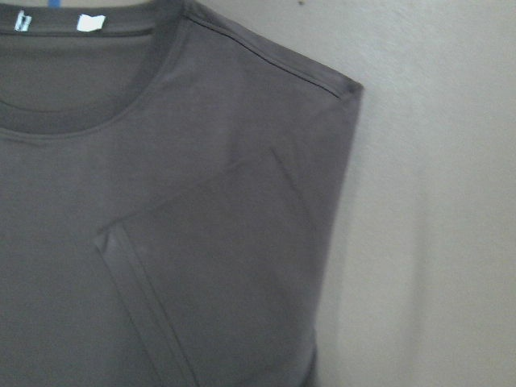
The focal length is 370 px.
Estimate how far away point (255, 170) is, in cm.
25.6
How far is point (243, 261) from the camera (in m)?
0.250
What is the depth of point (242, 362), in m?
0.242
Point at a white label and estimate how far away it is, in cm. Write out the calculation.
Location: (89, 23)
Opposite edges: (78, 22), (102, 24)
Size in pixels = √((102 - 78)² + (24 - 22)²) = 24 px
Physical size ≈ 1.9 cm
Depth = focal length · physical size / size in pixels = 370 · 1.9 / 24 = 29.3 cm
